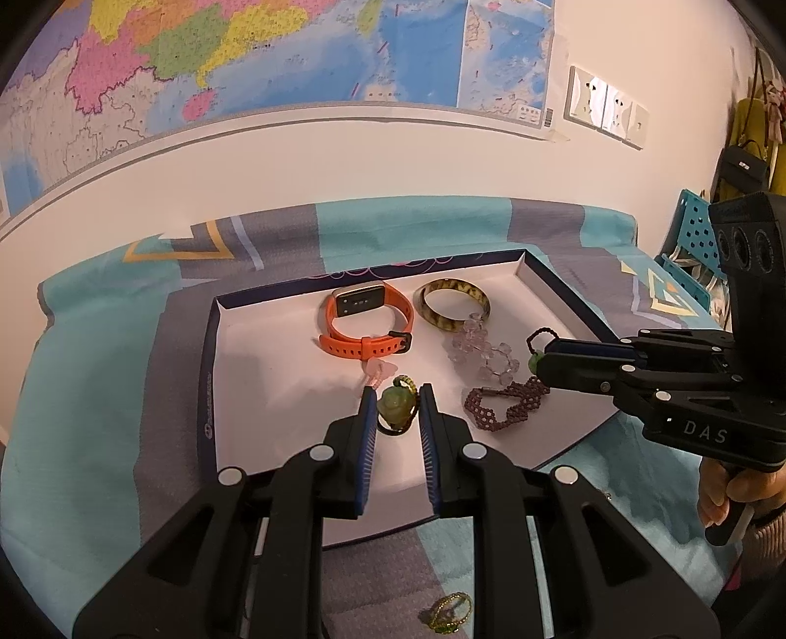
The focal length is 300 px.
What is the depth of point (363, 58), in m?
0.216
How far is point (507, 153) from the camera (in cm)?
33.3
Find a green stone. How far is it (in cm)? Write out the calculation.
Location: (397, 402)
Endpoints: (387, 422), (405, 387)
Span in the image = sqrt((405 - 387)^2 + (422 - 387)^2) = 39 px
Real span: about 1.6 cm
Distance from the camera = focal length * real span / span in the image = 300 * 1.6 / 39 = 12.3 cm
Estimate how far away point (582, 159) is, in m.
0.364
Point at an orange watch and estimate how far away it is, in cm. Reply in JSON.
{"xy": [358, 298], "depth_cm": 23.2}
